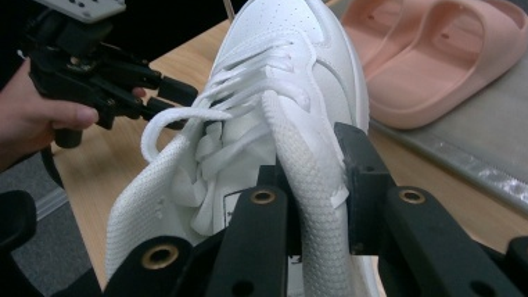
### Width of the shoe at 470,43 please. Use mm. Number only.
96

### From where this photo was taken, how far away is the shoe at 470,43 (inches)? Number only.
14.7

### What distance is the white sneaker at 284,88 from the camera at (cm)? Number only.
9.8

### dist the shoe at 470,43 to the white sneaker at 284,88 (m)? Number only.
0.368

